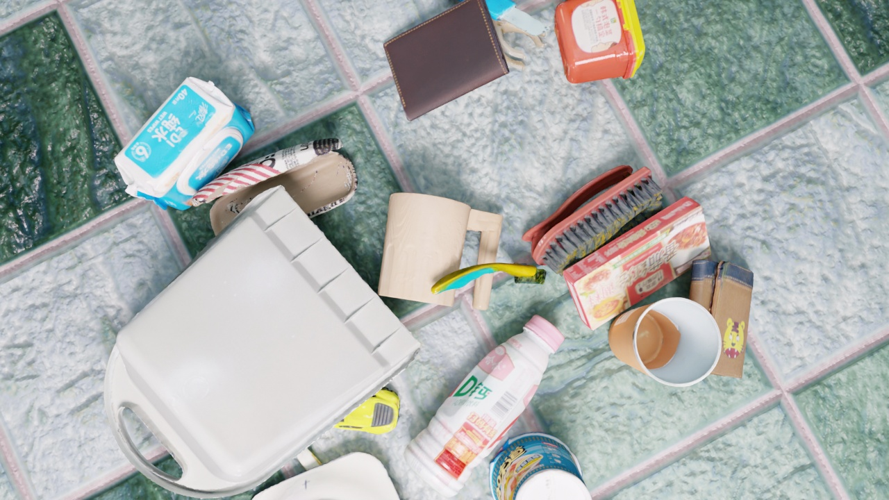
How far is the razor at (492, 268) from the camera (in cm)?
63.1
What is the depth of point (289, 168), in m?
0.629
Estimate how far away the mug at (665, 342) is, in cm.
62.0
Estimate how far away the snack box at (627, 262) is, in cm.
65.5
